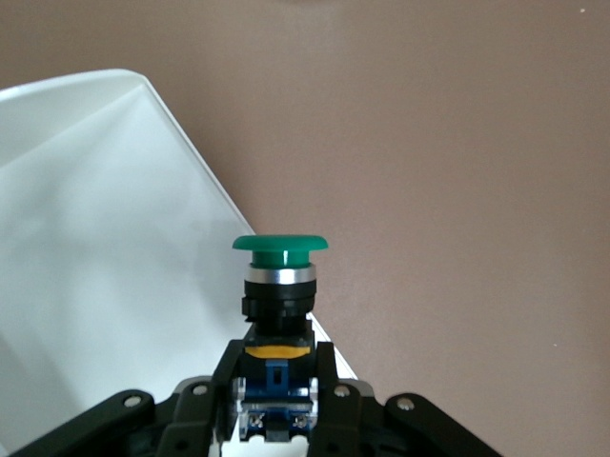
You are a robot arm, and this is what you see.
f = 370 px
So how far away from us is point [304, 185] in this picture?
Approx. 32.0 cm.
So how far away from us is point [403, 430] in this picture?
Approx. 10.1 cm.
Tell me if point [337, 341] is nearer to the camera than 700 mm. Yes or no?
Yes.
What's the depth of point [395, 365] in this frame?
Approx. 32.4 cm.
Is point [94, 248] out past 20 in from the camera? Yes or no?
No.
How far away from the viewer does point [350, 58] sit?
Approx. 33.0 cm.
